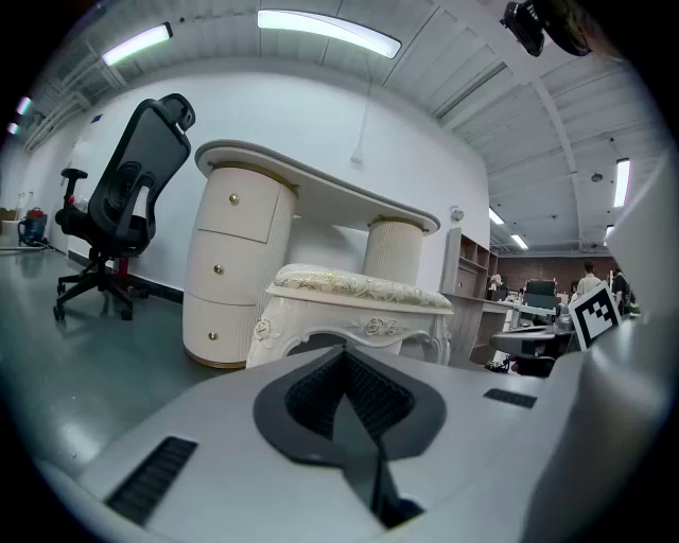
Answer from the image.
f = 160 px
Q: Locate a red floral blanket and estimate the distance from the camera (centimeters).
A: not in this picture
Q: Check whether the camera can see a stool.
A: yep
